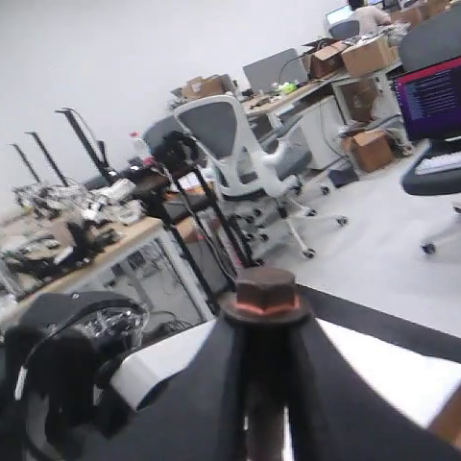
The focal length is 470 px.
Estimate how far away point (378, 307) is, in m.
2.027
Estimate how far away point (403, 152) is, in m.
3.432
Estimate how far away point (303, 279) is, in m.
2.525
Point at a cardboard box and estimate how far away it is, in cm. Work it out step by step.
Location: (372, 151)
Endpoints: (365, 132), (377, 168)
Apparent span = sqrt((377 - 365)^2 + (168 - 132)^2) = 38 px
Actual span ≈ 28.3 cm
Distance from the camera = focal length * actual span / apparent span = 470 * 28.3 / 38 = 350.0 cm
